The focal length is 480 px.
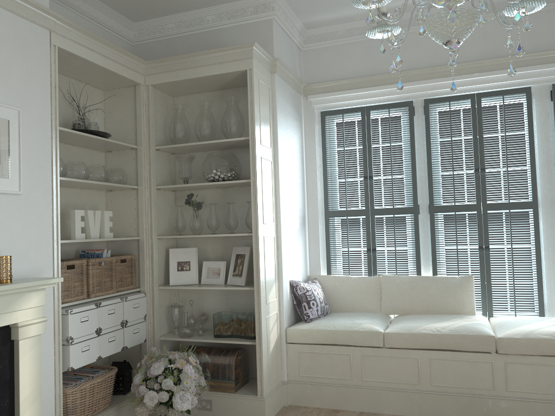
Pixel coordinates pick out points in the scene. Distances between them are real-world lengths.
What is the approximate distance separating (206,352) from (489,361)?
6.84 ft

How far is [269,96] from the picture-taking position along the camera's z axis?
3.91m

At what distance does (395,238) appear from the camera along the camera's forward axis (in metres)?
4.37

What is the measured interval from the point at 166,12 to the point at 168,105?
2.65 ft

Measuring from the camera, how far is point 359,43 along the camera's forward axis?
4.56 m

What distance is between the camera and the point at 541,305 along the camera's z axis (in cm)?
395

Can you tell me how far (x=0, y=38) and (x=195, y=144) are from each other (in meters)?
1.52

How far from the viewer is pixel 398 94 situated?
14.5 ft

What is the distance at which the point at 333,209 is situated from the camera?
15.2 feet

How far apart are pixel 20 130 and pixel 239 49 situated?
5.47 feet

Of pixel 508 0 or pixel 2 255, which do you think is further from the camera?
pixel 2 255

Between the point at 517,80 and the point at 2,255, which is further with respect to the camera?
the point at 517,80

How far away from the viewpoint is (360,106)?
4.57 meters

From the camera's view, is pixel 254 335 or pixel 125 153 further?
pixel 125 153

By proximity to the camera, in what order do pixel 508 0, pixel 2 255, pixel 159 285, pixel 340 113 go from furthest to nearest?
pixel 340 113 > pixel 159 285 > pixel 2 255 > pixel 508 0

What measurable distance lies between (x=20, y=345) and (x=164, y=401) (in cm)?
101

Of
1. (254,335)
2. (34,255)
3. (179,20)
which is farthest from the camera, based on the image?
(179,20)

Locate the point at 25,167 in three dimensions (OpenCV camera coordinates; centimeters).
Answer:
(-146, -23, 279)

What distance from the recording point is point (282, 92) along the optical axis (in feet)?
13.5

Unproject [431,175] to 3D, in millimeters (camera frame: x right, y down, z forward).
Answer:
(1372, -292, 4276)

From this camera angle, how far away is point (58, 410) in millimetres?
2922

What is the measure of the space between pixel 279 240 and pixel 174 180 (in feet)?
3.62

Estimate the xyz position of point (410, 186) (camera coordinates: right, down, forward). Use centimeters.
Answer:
(120, -20, 434)
